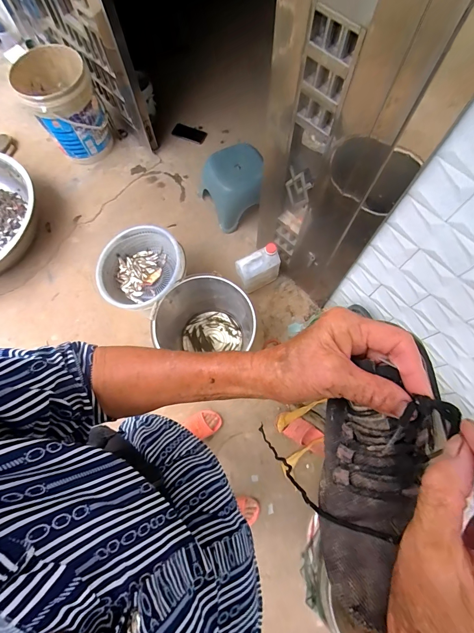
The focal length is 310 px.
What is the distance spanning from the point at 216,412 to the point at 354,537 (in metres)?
0.987

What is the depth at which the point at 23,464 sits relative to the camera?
17.7 cm

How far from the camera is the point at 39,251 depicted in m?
1.364

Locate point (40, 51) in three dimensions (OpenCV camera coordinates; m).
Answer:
(-0.747, -1.004, 1.182)

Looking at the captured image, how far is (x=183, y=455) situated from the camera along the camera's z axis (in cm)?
38.1

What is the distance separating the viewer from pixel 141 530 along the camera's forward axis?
0.230 meters

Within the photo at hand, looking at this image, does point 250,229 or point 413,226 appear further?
point 250,229

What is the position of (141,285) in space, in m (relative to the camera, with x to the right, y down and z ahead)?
(-0.345, -0.112, 1.128)

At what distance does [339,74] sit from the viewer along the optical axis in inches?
22.42

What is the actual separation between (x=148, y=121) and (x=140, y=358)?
150.7cm

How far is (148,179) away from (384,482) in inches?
62.16

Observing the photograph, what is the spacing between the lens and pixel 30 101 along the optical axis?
3.822ft

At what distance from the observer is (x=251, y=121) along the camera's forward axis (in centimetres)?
153.5

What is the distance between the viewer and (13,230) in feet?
4.407

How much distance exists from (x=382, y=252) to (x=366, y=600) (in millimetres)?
757

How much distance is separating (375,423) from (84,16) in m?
1.613

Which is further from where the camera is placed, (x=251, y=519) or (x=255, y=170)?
(x=255, y=170)

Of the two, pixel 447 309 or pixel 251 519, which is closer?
pixel 447 309

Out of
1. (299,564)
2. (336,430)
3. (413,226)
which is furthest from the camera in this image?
(299,564)

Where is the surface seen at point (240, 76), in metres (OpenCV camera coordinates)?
(0.019, -1.194, 1.549)

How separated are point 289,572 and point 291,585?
0.033m

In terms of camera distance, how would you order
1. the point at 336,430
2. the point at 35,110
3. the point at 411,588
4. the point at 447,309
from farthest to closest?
the point at 35,110, the point at 447,309, the point at 336,430, the point at 411,588

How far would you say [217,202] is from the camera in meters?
1.343
